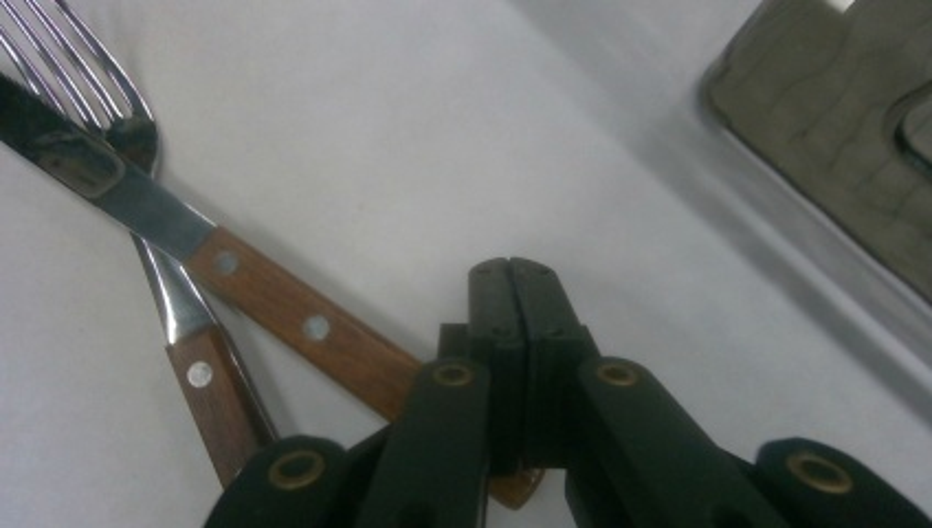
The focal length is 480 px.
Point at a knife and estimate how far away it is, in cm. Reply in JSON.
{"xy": [315, 326], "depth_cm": 11.2}
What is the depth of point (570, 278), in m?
0.125
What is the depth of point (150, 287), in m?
0.125
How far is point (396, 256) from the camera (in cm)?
12.6
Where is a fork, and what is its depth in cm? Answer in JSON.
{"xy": [238, 432], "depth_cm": 11.1}
